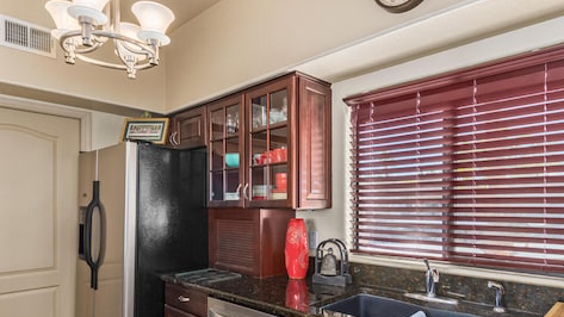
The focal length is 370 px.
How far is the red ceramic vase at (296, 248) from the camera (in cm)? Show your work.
Edge pixels: (297, 217), (296, 279)
Actual size ≈ 39.3 cm
Size in pixels = sqrt((297 - 296)^2 + (279 - 217)^2) = 62 px
Depth = focal length * actual size / size in pixels = 370 * 39.3 / 62 = 234.5 cm
